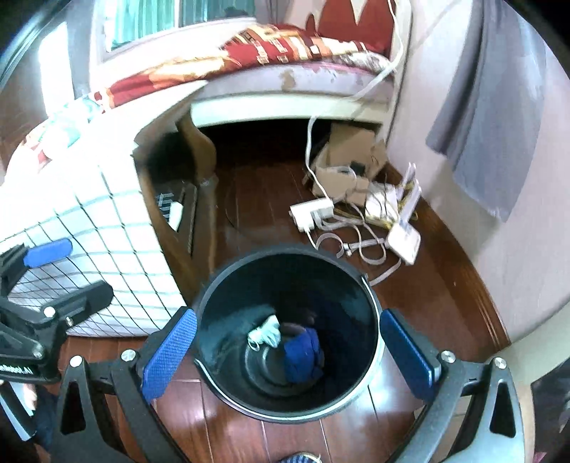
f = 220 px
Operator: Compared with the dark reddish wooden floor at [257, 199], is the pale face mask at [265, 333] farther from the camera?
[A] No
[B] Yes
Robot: A
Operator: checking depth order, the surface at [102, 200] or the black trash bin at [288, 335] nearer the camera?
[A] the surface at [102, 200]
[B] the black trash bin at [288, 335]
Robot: A
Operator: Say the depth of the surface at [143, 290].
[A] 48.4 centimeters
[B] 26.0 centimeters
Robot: B
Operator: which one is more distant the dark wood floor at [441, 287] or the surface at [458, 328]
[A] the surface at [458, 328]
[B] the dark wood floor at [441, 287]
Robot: B
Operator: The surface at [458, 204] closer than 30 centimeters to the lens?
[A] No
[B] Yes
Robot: A
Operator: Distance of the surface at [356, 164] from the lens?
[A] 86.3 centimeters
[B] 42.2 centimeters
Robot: A
